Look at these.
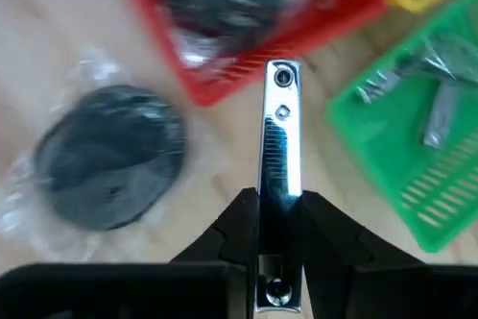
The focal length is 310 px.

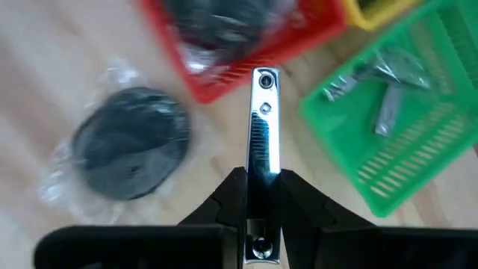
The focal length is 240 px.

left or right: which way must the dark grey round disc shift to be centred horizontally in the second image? right
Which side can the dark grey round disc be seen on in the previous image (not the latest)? left
